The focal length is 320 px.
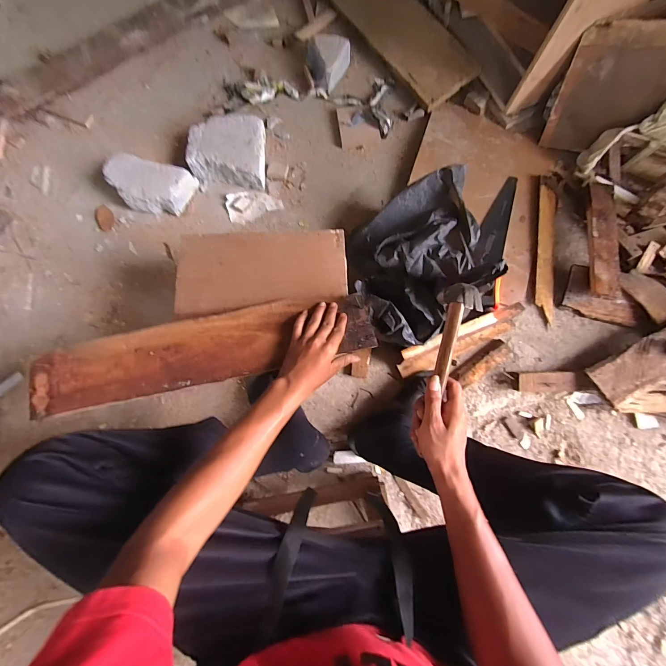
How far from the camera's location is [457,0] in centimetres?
96.9

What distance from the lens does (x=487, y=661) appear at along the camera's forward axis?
1.118 ft

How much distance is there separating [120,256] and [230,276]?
0.443 m

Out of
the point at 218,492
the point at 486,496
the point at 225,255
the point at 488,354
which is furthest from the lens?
the point at 488,354

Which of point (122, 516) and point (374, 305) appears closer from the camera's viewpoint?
point (122, 516)

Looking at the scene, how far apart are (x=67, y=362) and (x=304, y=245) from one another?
456 millimetres

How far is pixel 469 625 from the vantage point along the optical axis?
0.368 metres

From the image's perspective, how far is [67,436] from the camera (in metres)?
0.430

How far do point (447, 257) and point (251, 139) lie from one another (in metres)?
0.602

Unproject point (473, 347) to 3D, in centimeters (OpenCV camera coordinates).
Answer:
(34.4, 3.7, 77.7)

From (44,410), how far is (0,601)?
0.554m

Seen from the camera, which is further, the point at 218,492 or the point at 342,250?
the point at 342,250

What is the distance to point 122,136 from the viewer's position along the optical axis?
91.8 centimetres

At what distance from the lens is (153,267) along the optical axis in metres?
0.824

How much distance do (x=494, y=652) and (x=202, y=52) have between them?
150.9 centimetres

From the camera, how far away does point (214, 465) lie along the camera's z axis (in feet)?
1.281

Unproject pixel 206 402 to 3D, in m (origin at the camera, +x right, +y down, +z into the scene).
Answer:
(-0.302, 0.166, 0.757)

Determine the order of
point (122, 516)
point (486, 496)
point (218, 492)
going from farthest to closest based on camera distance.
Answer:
point (486, 496), point (122, 516), point (218, 492)

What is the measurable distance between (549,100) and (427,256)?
64.6 centimetres

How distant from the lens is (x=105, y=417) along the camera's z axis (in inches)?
28.98

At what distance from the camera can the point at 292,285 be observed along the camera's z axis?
610 mm

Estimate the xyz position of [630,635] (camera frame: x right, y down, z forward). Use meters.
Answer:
(0.667, 0.678, 0.711)

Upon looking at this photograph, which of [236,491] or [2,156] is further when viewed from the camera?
[2,156]
